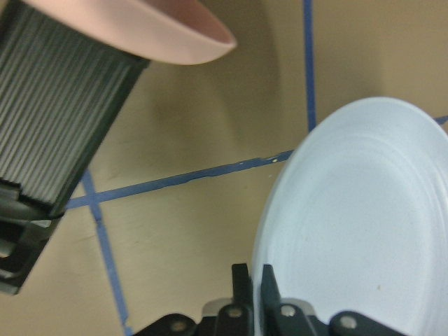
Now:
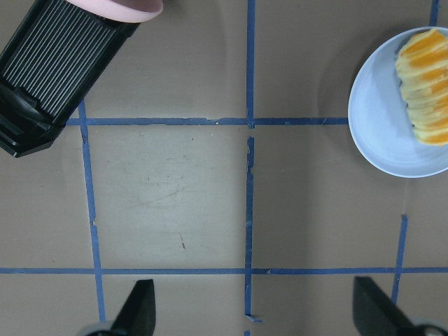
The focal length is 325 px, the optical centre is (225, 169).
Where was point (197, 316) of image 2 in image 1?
out of view
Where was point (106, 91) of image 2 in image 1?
[119, 150]
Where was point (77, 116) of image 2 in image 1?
[82, 194]
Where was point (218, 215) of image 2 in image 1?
hidden
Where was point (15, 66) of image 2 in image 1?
out of view
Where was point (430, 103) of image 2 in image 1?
out of view
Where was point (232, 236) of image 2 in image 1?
hidden
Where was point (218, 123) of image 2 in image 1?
[276, 160]
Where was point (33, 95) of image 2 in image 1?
[9, 179]
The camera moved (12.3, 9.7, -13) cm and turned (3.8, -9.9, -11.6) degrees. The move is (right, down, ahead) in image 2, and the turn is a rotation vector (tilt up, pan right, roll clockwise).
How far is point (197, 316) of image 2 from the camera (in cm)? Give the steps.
In image 1: out of view, so can't triangulate
Estimated depth ≈ 54.1 cm
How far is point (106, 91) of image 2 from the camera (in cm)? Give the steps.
In image 1: (119, 150)
Lens distortion: small
Without the rotation = (119, 150) rotated by (-3.8, 9.9, 11.6) degrees = (182, 157)
Disparity in x = 182 - 106 = 76 px
Pixels from centre = 182 - 225 = -43 px
Depth = (focal length × move right - pixels from centre × move ahead) / disparity = (325 × 12.3 - (-43) × (-13)) / 76 = (3997.5 - 559) / 76 = 3438.5 / 76 = 45.2 cm
